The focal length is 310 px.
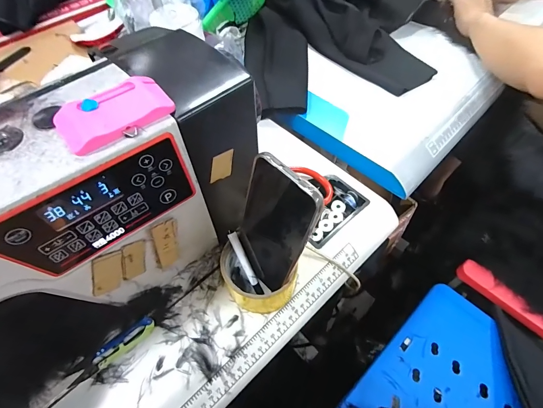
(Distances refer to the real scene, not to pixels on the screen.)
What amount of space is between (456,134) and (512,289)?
386mm

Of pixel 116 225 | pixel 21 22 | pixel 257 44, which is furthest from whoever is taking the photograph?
pixel 21 22

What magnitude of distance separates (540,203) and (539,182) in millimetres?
46

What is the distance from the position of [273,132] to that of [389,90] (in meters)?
0.243

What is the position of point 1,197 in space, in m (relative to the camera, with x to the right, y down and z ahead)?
(-0.173, -0.004, 0.195)

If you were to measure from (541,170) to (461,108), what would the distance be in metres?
0.277

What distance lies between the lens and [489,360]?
584 mm

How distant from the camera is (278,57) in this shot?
0.613 meters

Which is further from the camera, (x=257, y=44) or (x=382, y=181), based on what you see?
(x=257, y=44)

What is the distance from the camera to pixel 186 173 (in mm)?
272

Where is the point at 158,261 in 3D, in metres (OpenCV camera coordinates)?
(-0.127, 0.064, 0.343)

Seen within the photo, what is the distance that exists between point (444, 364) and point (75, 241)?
26.02 inches

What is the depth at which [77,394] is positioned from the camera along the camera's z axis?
0.318 meters

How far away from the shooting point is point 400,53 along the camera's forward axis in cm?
61.5

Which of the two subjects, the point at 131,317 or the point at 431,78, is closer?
the point at 131,317

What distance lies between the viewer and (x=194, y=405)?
319 millimetres

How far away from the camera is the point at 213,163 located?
298 millimetres

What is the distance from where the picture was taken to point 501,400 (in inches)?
21.46

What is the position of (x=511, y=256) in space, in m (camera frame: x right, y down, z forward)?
(0.521, 0.113, 0.663)

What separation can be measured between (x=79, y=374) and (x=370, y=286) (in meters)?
0.965

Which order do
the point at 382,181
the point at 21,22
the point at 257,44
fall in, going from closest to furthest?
the point at 382,181, the point at 257,44, the point at 21,22

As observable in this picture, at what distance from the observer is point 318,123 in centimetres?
53.5

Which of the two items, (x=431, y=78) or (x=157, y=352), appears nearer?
(x=157, y=352)
